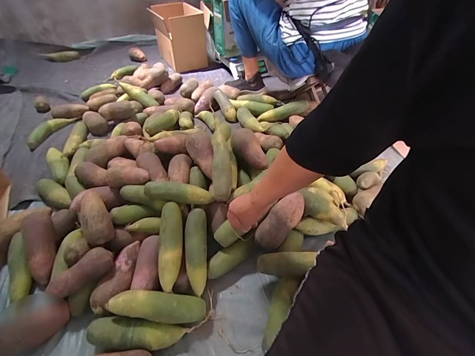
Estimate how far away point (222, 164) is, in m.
0.712
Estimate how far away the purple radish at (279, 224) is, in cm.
65.7
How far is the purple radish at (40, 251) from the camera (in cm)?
68.4
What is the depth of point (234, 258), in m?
0.660
